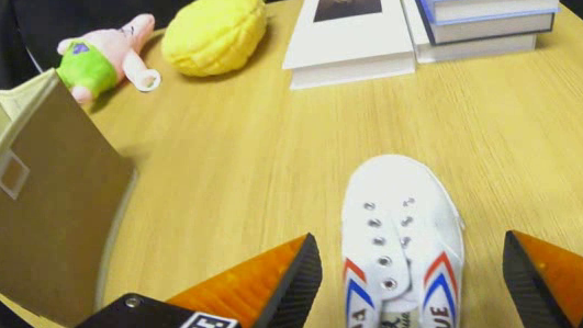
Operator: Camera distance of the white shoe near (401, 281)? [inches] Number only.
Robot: 7.6
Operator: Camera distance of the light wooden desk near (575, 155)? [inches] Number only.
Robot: 9.4
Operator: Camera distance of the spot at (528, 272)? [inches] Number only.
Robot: 4.0
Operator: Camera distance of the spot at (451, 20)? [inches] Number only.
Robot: 12.8
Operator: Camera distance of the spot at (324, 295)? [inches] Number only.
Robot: 10.0
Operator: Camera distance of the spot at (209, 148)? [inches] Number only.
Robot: 16.2
